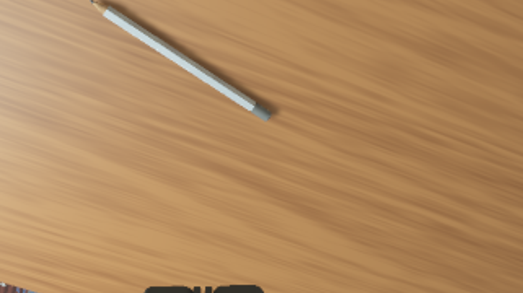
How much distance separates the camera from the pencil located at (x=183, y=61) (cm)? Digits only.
29

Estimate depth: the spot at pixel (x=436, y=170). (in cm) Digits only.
33

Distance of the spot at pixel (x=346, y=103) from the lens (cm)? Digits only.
31

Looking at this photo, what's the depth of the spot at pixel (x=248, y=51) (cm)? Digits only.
29

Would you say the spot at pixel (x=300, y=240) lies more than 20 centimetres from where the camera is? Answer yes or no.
Yes

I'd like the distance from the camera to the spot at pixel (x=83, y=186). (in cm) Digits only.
34

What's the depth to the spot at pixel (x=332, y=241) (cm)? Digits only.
36

